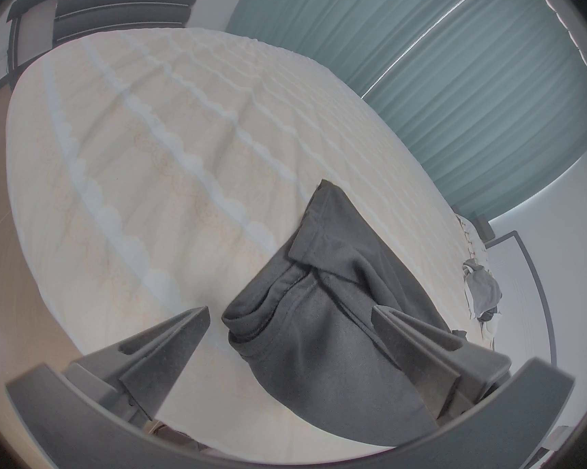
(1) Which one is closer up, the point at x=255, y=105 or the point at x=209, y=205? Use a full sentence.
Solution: When the point at x=255, y=105 and the point at x=209, y=205 are compared by distance to the camera, the closer is the point at x=209, y=205.
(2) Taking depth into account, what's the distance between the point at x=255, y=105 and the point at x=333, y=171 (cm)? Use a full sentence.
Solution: The point at x=255, y=105 and the point at x=333, y=171 sit about 14.8cm from each other.
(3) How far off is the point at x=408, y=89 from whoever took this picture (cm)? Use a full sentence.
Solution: The z-distance from the camera to the point at x=408, y=89 is 97.5cm.
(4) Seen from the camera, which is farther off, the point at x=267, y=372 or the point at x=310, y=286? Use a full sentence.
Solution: Of the point at x=267, y=372 and the point at x=310, y=286, the camera is farther from the point at x=310, y=286.
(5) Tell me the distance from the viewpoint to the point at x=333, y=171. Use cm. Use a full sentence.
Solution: The point at x=333, y=171 lies at roughly 24.2cm from the camera.
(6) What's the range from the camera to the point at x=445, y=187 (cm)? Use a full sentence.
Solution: The camera is separated from the point at x=445, y=187 by 132.2cm.
